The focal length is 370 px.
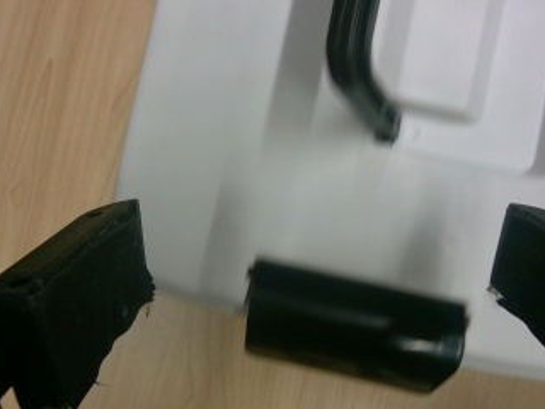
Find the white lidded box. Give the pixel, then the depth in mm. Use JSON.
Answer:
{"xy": [469, 196], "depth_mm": 118}

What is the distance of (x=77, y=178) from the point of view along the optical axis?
280mm

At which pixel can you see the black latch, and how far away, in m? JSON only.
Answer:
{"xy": [355, 326], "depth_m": 0.113}

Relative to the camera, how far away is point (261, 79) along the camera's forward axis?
122mm

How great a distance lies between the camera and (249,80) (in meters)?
0.122

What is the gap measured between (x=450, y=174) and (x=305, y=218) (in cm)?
5.0

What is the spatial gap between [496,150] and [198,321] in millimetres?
221

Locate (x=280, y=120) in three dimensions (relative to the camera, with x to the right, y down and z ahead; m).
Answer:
(0.003, -0.028, 0.122)

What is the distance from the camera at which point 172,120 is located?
4.79 inches

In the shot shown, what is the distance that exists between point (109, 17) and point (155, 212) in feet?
0.761

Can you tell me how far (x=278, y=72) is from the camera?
12.2 cm

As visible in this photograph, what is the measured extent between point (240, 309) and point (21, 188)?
9.68 inches

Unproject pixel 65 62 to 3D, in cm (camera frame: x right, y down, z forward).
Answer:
(-15.6, -10.8, 28.3)

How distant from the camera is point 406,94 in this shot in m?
0.124

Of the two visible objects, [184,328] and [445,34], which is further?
[184,328]

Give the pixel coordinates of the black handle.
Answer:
(360, 72)

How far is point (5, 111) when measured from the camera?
0.285 metres

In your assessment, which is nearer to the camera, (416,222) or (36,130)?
(416,222)

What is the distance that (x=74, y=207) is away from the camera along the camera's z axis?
28.0cm

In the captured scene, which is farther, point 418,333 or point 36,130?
point 36,130
